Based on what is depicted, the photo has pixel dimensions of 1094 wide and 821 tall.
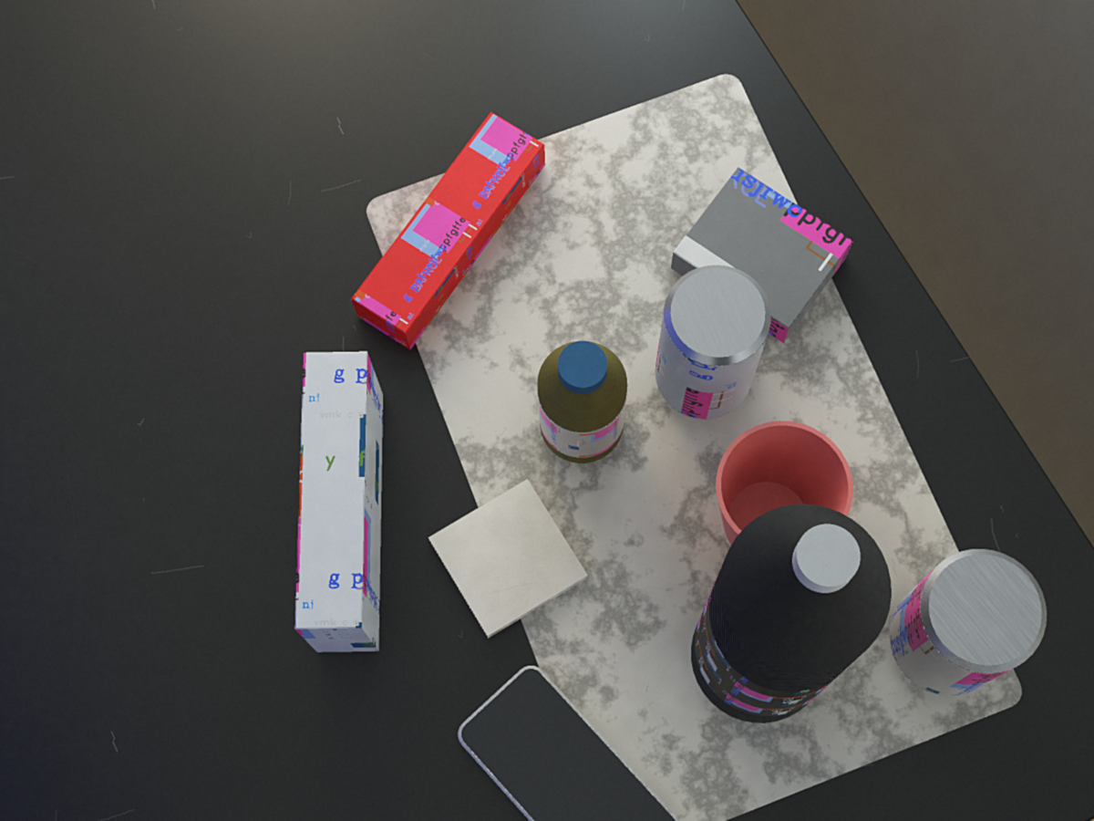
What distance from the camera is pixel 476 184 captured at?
45.09 inches

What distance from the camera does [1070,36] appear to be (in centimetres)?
143.2

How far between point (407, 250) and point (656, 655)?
1.047 feet

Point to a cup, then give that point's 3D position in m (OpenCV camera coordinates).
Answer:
(780, 473), at (0.154, 0.042, 1.097)

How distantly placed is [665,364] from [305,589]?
269 millimetres

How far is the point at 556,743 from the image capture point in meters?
1.060

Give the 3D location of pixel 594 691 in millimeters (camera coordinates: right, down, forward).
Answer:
(31, 181, 1078)

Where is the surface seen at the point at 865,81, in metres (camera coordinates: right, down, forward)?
(0.360, -0.371, 1.883)

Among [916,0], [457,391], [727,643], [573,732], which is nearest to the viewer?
[727,643]

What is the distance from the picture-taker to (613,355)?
104.8 cm

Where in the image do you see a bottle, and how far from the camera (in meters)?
[582, 401], 1.025 meters

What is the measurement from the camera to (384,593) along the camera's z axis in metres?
1.099

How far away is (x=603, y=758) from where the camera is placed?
105.7 centimetres

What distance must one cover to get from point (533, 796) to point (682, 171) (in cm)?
44.6

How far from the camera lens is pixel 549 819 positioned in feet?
3.433

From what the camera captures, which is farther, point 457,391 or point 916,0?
point 916,0

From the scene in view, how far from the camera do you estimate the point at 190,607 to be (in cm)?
109.8

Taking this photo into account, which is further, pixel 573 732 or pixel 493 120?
pixel 493 120

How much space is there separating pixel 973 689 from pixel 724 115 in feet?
1.435
